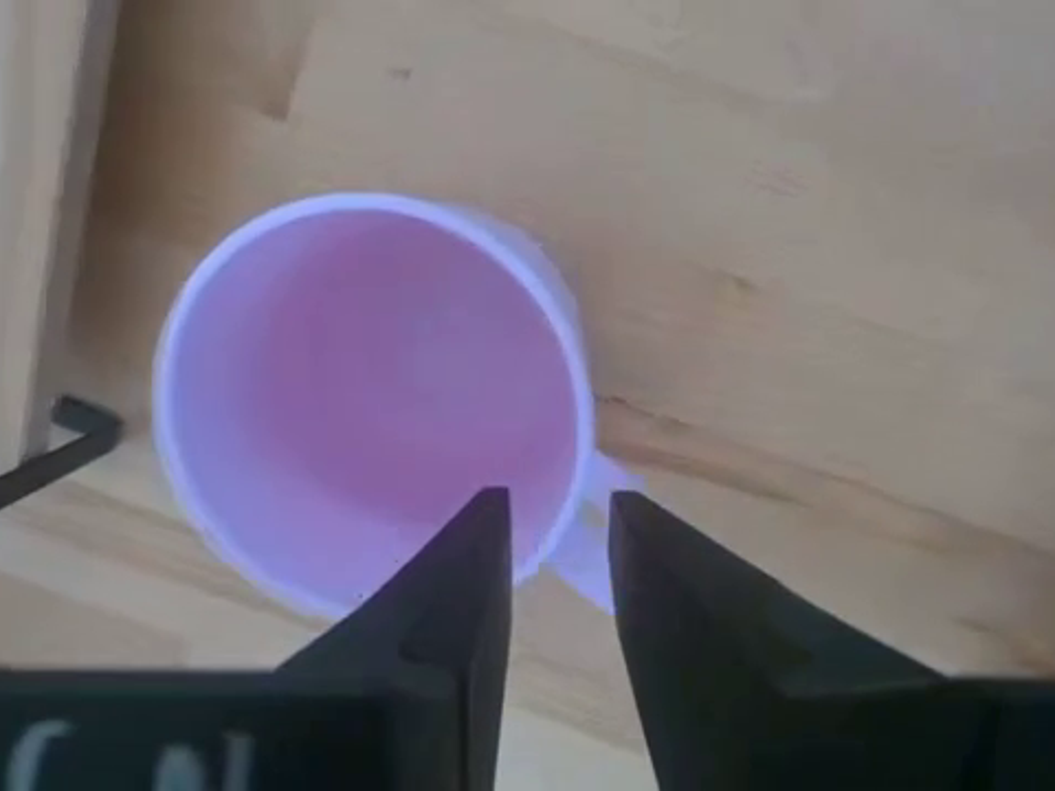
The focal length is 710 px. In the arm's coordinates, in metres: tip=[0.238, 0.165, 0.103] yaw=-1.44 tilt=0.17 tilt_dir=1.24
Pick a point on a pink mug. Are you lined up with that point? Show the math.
Pink mug: pixel (374, 385)
Going straight down, the gripper lands at: (596, 358)
Gap right in the image ≈ -0.063 m
Gap up in the image ≈ -0.007 m
Image right, in the arm's axes = (cos(yaw), sin(yaw)) = (cos(-1.44), sin(-1.44)) = (0.130, -0.991)
Image up, in the arm's axes = (-sin(yaw), cos(yaw)) = (0.991, 0.130)
Move = gap right × image right + gap up × image up = -0.063 × (0.130, -0.991) + (-0.007) × (0.991, 0.130) = (-0.015, 0.062) m
Goal = tip + move = (0.238, 0.165) + (-0.015, 0.062) = (0.223, 0.227) m
Length of the move = √((-0.015)² + 0.062²) = 0.064 m
Lined up (within 0.02 m)? 0.064 ≥ 0.02, so no
